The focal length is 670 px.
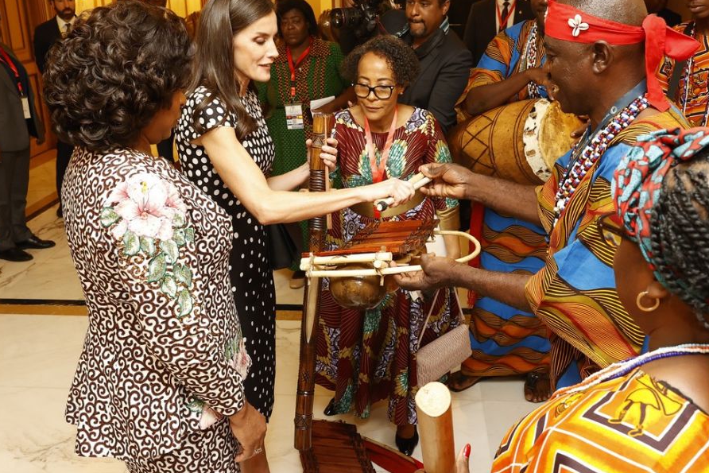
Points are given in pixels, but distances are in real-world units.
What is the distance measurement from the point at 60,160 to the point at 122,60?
15.6ft

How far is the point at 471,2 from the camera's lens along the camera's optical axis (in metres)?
6.96

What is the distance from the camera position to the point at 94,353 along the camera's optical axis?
1634 mm

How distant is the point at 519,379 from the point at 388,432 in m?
0.84

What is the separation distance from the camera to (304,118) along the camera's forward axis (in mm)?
4498

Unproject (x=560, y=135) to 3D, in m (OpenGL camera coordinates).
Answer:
(0.92, 0.45, -2.96)

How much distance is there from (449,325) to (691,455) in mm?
2265

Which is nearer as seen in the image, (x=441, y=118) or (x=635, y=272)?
(x=635, y=272)

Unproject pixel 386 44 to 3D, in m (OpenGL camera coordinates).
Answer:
(0.14, 0.81, -2.84)

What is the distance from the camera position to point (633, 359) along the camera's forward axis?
99cm

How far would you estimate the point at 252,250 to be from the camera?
233 cm

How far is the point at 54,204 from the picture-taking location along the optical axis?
6819 millimetres

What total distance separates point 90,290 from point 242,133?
2.67ft

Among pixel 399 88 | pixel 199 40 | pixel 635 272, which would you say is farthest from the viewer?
pixel 399 88

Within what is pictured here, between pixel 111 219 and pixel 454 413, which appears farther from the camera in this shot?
pixel 454 413

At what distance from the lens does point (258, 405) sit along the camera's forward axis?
2458 mm

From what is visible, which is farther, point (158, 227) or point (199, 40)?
point (199, 40)

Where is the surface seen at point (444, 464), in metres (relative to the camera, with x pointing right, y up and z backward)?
(0.15, -0.39, -1.15)

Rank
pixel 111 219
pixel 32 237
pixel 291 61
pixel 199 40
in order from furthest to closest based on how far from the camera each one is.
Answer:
pixel 32 237, pixel 291 61, pixel 199 40, pixel 111 219

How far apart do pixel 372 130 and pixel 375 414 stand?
4.60ft

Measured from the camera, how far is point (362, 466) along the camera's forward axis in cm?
282

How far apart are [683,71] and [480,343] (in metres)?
1.68

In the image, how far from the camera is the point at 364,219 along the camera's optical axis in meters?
2.81
